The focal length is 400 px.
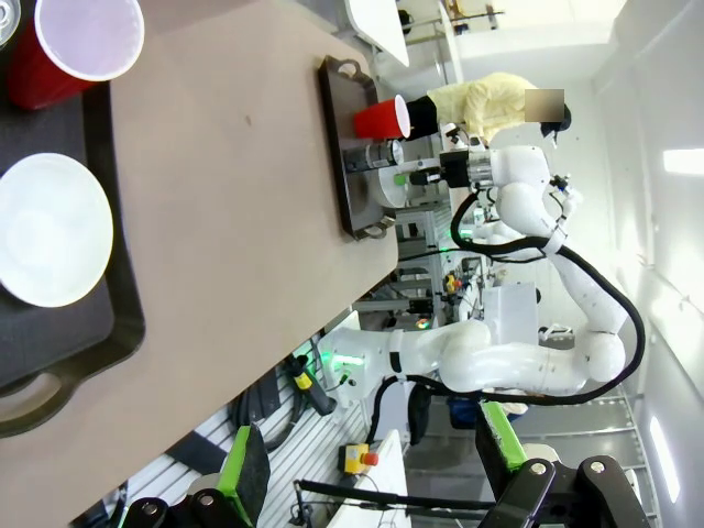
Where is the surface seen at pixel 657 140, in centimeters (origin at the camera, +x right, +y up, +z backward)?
(301.7, 127.2, -283.0)

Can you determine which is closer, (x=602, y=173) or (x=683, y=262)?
(x=683, y=262)

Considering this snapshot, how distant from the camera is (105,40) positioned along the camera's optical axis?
268 millimetres

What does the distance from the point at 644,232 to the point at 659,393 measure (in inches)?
64.31

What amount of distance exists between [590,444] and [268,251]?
394.0 cm

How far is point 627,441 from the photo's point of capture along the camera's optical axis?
301.2 cm

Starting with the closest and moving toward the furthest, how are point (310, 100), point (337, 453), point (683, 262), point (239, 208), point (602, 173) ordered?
point (239, 208) → point (310, 100) → point (337, 453) → point (683, 262) → point (602, 173)

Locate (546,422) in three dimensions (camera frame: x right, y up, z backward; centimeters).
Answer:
(205.9, -152.4, -349.4)

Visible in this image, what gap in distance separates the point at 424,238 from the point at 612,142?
2.991 m

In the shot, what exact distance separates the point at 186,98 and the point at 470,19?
14.253 feet

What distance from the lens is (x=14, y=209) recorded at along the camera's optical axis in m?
0.243

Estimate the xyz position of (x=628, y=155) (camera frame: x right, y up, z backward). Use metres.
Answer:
(3.094, 1.267, -3.417)

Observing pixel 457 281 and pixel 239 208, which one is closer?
pixel 239 208

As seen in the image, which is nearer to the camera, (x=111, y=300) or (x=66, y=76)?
(x=66, y=76)

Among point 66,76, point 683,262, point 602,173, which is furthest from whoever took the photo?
point 602,173

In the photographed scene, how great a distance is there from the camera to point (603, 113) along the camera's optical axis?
12.418 ft

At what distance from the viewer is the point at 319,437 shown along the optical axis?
42.50 inches

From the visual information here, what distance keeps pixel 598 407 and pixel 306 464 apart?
3.812m

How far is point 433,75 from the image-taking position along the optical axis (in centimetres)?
339.4

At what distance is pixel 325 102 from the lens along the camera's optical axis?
33.75 inches

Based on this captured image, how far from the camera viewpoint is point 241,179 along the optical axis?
0.612 m

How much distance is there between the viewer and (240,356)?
23.01 inches

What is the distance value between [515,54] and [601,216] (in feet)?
6.750
